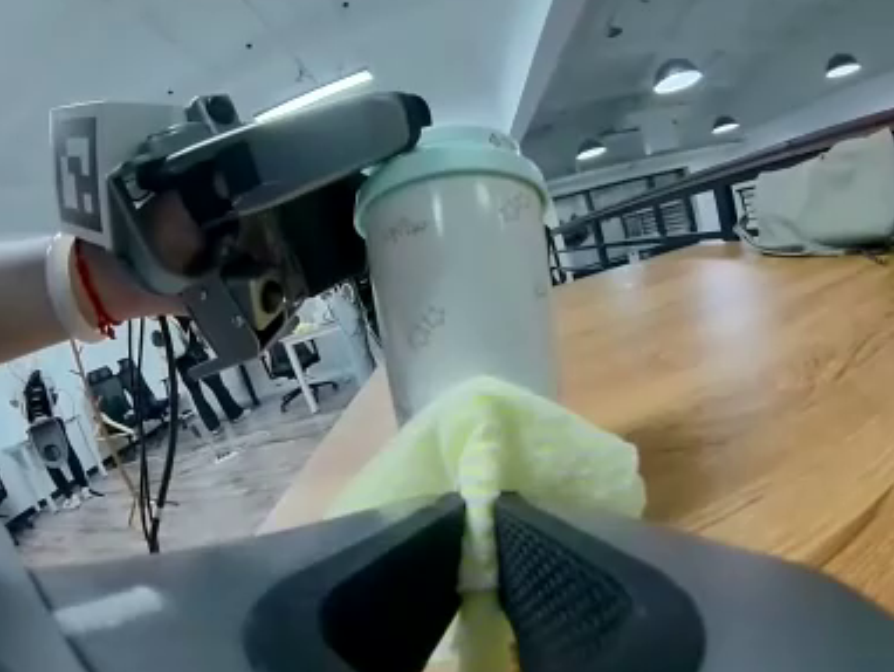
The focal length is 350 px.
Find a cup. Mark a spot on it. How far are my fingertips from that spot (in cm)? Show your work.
Where the fingertips would meet: pixel (458, 487), depth ≈ 10.7 cm
Cup: pixel (448, 218), depth ≈ 13.0 cm
Ahead = object depth - fingertip depth = 13.0 - 10.7 = 2.3 cm
Right of the fingertips ≈ -0.5 cm
Down from the fingertips ≈ -9.2 cm
Total distance = √(ahead² + right² + down²) = √(2.3² + (-0.5)² + (-9.2)²) = 9.5 cm
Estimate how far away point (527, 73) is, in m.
2.35
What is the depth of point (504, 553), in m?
0.10
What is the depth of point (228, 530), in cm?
160.1
